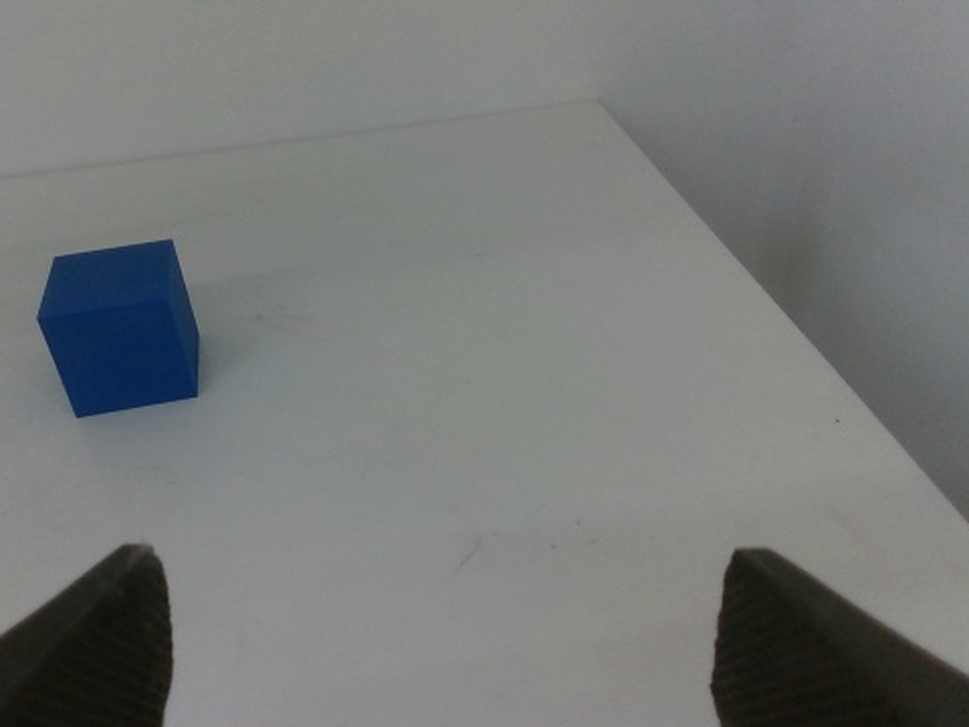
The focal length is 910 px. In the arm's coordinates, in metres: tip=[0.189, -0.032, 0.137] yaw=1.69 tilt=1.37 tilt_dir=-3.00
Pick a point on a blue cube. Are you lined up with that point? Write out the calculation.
Blue cube: pixel (120, 330)
Spot straight below the gripper: below the picture
Gap right in the picture: about -0.125 m
Gap up in the picture: about 0.231 m
Picture right, in the arm's axes = (cos(yaw), sin(yaw)) = (cos(1.69), sin(1.69)) = (-0.119, 0.993)
Picture up, in the arm's axes = (-sin(yaw), cos(yaw)) = (-0.993, -0.119)
Move = gap right * picture right + gap up * picture up = -0.125 * (-0.119, 0.993) + 0.231 * (-0.993, -0.119) = (-0.215, -0.152) m
Goal = tip + move = (0.189, -0.032) + (-0.215, -0.152) = (-0.026, -0.184) m
Length of the move = sqrt((-0.215)^2 + (-0.152)^2) = 0.263 m
Lined up (within 0.02 m)? 0.263 >= 0.02, so no
